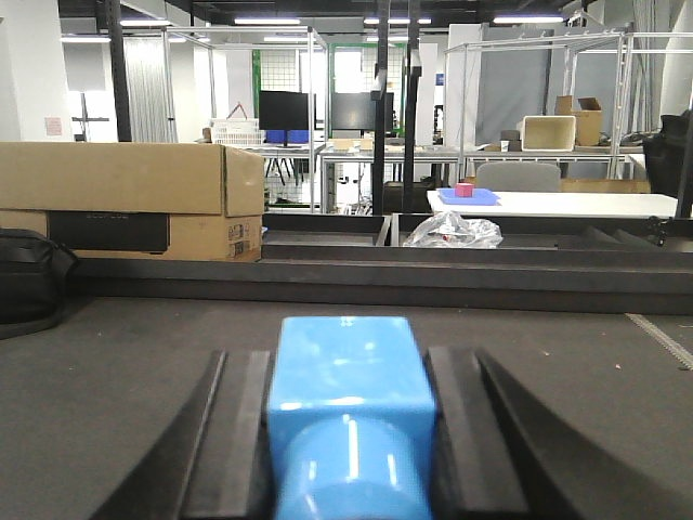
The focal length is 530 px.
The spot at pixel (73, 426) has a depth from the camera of 0.616m.
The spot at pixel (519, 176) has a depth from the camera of 2.496m.
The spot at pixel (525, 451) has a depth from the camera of 0.080m.
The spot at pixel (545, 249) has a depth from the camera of 1.150m.
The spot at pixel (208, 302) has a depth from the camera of 0.987m.
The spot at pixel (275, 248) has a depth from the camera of 1.207m.
